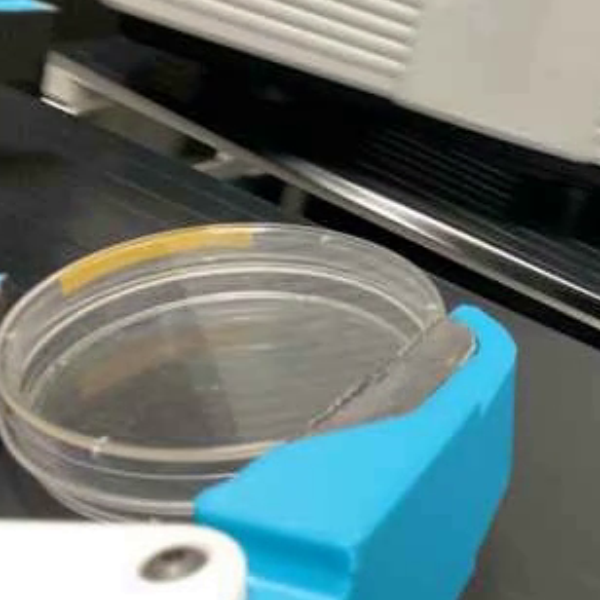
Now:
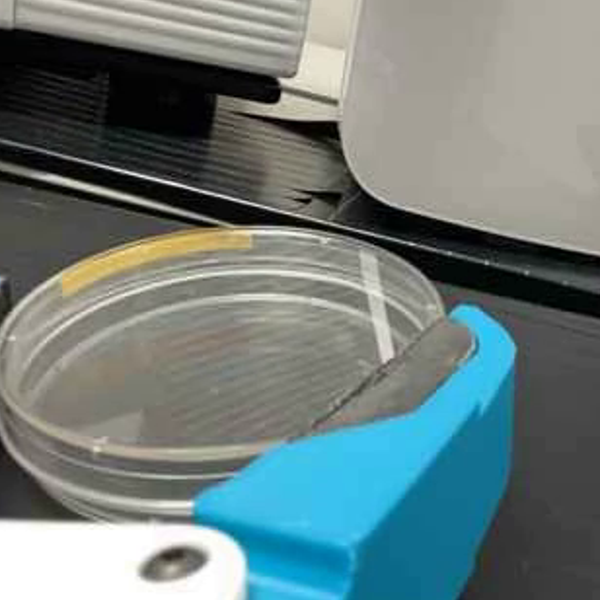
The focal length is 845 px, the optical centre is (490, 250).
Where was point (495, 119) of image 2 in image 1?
out of view
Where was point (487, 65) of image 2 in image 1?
out of view
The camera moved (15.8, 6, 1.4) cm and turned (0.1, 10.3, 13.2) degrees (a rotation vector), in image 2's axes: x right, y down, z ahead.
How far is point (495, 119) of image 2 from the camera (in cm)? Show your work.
In image 1: out of view, so can't triangulate
Estimated depth ≈ 30.7 cm
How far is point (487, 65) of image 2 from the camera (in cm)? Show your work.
In image 1: out of view, so can't triangulate
Estimated depth ≈ 29.8 cm
